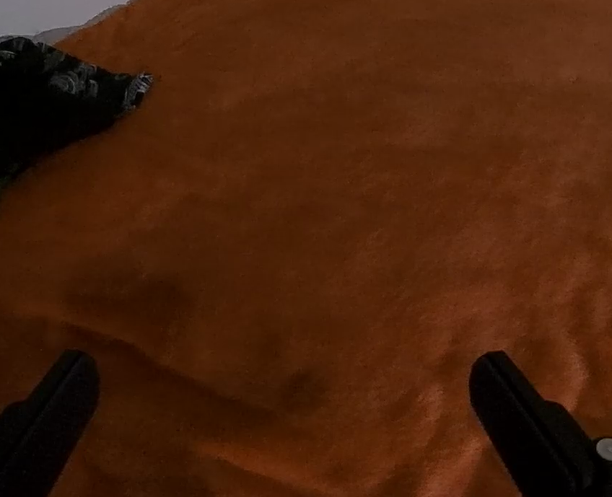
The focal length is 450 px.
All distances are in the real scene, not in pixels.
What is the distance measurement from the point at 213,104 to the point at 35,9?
461 millimetres

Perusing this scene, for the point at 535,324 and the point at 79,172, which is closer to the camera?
the point at 535,324

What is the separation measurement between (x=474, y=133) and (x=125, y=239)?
350 millimetres

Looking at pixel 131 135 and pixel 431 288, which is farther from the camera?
pixel 131 135

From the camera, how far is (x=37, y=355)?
1.164ft

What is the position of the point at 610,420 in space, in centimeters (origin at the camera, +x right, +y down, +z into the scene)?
(23.2, 13.4, 25.9)

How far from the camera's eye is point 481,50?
0.444m

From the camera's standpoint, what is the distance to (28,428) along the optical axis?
2.81 inches

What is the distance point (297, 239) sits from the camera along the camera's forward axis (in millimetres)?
369

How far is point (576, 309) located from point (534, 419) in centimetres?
27.7

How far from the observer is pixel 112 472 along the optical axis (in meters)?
0.294

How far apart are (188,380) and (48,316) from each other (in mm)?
169

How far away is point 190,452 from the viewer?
0.297 metres

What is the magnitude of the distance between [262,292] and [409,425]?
0.153 m

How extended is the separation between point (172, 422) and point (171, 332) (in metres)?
0.075

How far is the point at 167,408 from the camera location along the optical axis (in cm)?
31.6

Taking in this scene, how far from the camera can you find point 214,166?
0.427 metres

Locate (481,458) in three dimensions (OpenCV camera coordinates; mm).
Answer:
(125, 149, 271)

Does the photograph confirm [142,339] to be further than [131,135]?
No

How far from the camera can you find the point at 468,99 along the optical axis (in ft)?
1.355

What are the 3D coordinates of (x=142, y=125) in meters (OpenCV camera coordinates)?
(-0.193, -0.144, 0.485)
